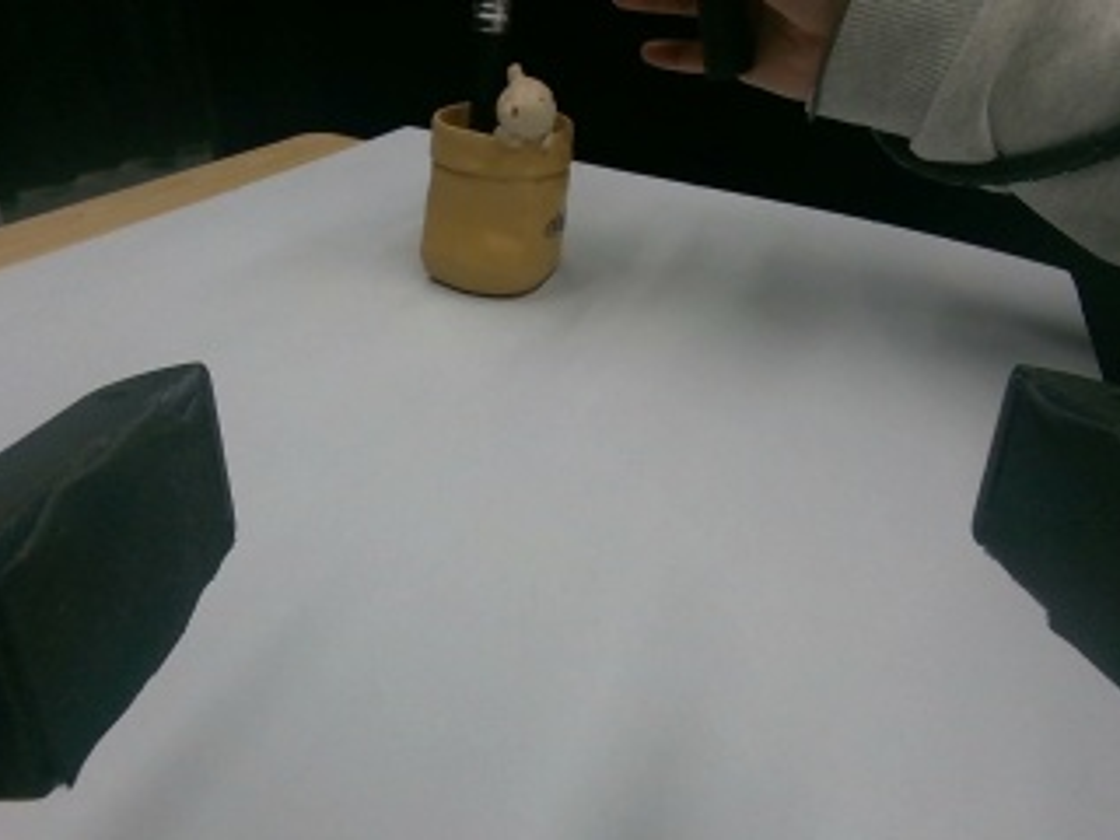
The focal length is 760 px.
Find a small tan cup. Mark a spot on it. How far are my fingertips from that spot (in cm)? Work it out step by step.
Where the fingertips would meet: at (617, 433), depth ≈ 11.2 cm
Small tan cup: at (502, 183), depth ≈ 35.8 cm
Ahead = object depth − fingertip depth = 35.8 − 11.2 = 24.6 cm
Right of the fingertips ≈ -3.2 cm
Down from the fingertips ≈ -11.4 cm
Total distance = √(ahead² + right² + down²) = √(24.6² + (-3.2)² + (-11.4)²) = 27.3 cm
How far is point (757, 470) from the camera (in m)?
0.29
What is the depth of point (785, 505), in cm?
27.0
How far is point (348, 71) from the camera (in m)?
1.16
